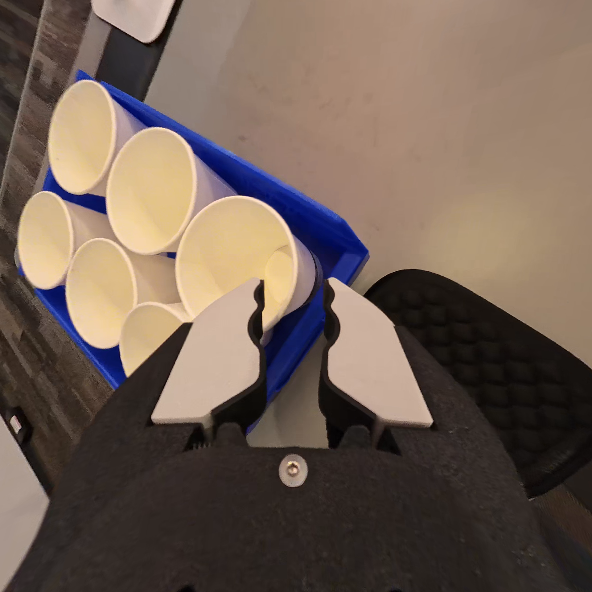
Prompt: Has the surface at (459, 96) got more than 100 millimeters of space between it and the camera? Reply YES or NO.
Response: YES

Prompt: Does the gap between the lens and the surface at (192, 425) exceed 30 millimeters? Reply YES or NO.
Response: YES

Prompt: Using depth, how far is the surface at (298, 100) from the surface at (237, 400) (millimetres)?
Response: About 292 millimeters.

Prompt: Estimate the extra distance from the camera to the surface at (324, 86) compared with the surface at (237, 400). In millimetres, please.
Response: It's 174 millimeters farther away.

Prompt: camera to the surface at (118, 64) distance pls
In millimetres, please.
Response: 347 millimeters from the camera.

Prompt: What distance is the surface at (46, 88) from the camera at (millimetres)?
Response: 1669 millimeters, roughly.

